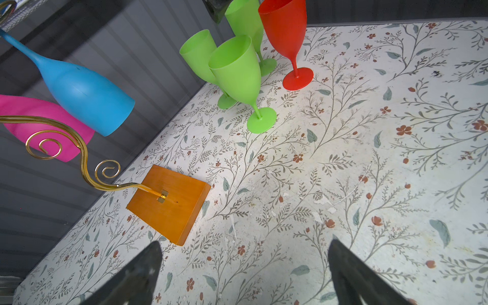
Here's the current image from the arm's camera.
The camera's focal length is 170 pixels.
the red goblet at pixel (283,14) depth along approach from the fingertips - 11.6 inches
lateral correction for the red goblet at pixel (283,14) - right
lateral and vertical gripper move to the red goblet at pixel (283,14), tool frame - right by 2.7 inches, up by 6.0 inches
